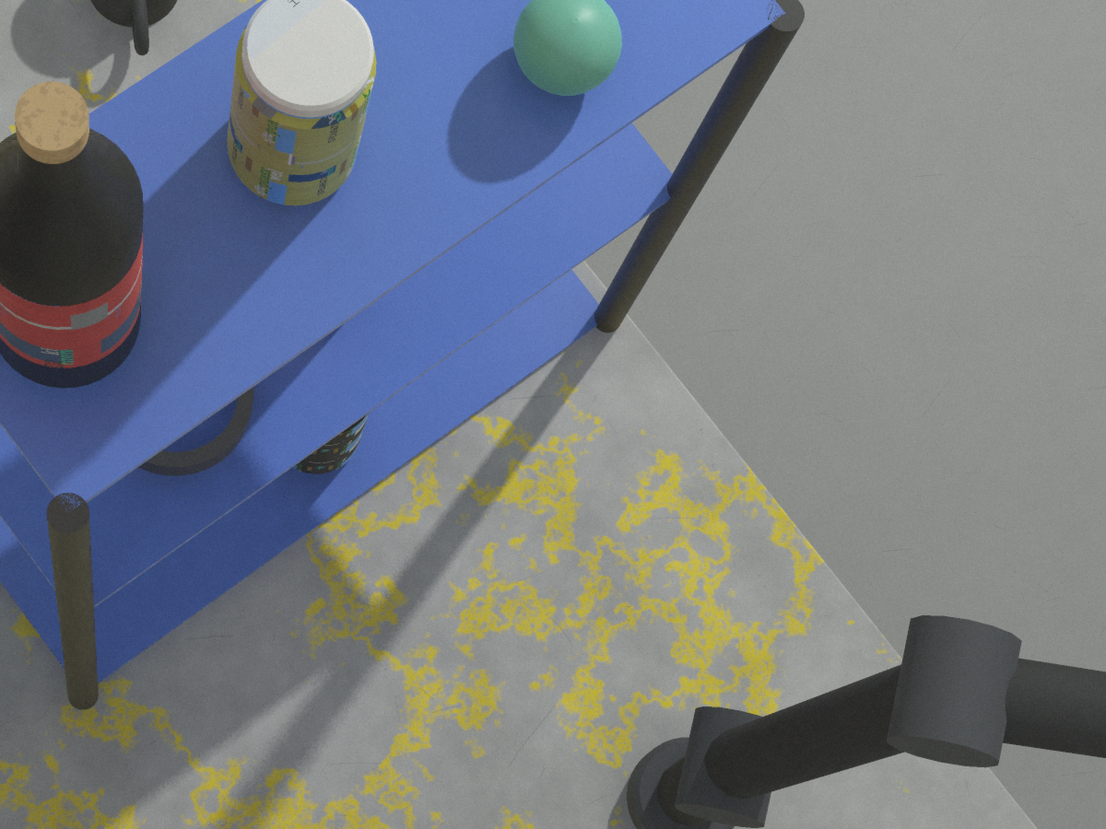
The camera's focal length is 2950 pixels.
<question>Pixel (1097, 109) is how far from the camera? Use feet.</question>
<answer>9.7 ft</answer>
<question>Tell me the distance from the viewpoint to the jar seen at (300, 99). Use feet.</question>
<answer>4.6 ft</answer>
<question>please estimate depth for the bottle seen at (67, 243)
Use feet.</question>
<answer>4.2 ft</answer>
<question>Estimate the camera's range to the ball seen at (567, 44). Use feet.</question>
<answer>5.0 ft</answer>
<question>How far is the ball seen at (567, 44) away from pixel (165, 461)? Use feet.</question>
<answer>1.4 ft</answer>
